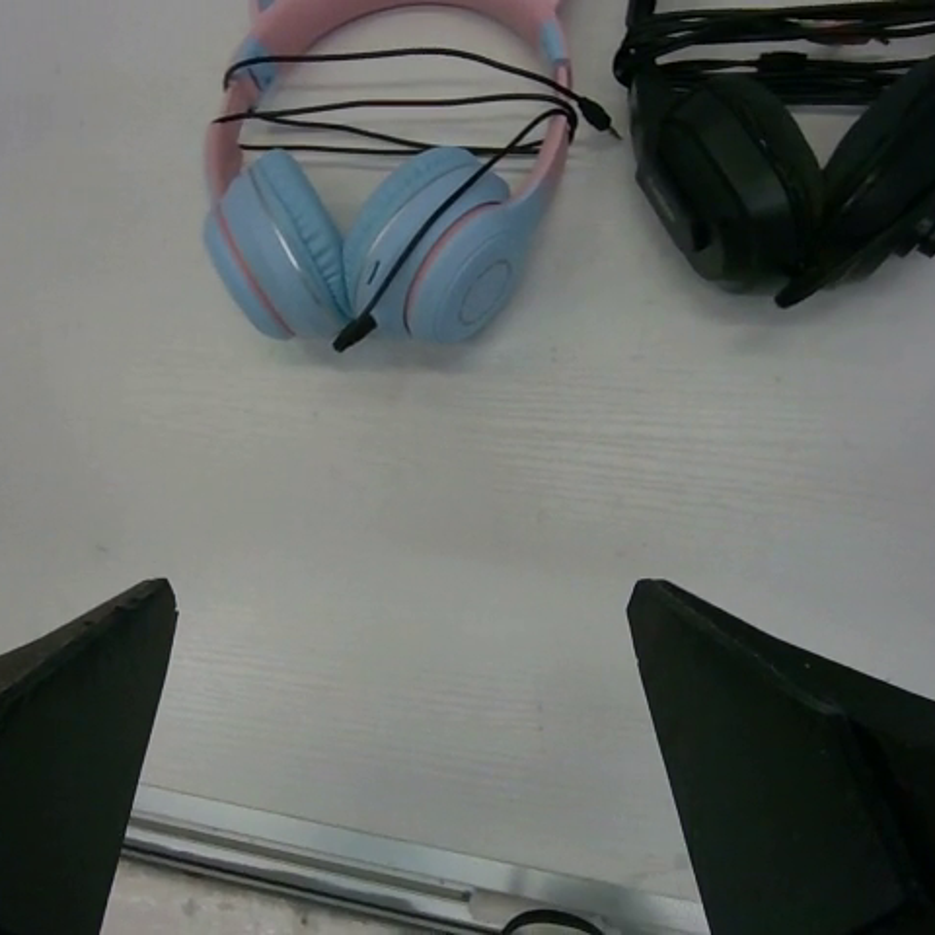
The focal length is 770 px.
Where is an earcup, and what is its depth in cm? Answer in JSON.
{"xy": [462, 252], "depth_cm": 31.1}
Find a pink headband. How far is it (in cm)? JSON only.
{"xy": [289, 28], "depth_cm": 39.3}
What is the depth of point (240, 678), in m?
0.387
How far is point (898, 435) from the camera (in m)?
0.333
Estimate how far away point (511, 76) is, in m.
0.387
